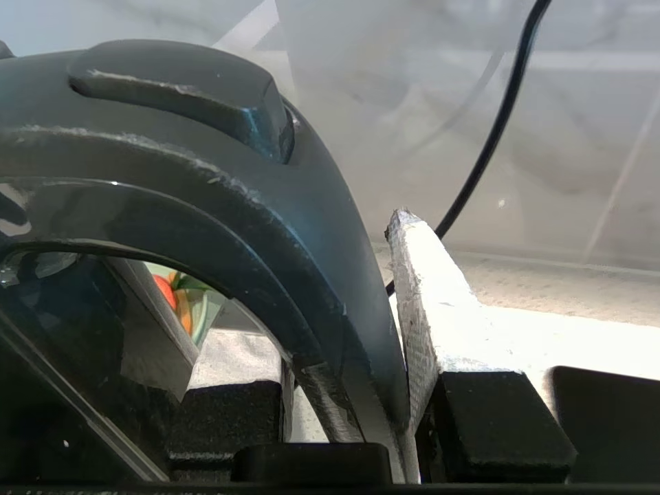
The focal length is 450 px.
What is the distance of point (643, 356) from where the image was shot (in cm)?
34.5

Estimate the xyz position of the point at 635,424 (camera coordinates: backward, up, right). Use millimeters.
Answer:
(-315, -121, 208)

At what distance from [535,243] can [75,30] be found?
0.350m

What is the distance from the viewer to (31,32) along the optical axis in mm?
291

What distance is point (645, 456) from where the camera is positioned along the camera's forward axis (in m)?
0.299

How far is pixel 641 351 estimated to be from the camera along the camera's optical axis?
1.139ft

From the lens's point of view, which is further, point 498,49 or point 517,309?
point 517,309

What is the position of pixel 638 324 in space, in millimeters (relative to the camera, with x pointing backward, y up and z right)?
(-355, -60, 236)

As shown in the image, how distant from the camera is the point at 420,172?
31.2 centimetres

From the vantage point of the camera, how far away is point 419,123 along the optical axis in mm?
291

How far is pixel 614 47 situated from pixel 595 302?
0.189 metres

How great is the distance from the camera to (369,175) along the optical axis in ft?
1.047

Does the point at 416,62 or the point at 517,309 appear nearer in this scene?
the point at 416,62

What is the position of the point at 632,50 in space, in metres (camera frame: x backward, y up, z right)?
(-0.250, 0.106, 0.162)

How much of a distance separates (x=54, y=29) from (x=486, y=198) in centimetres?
31.4

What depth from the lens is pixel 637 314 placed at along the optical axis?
352 mm

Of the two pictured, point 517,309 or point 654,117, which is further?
point 517,309

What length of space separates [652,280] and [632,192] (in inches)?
3.19

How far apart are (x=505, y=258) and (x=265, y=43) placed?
22.9 cm

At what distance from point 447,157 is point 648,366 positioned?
8.65 inches

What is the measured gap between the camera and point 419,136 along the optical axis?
0.971 ft
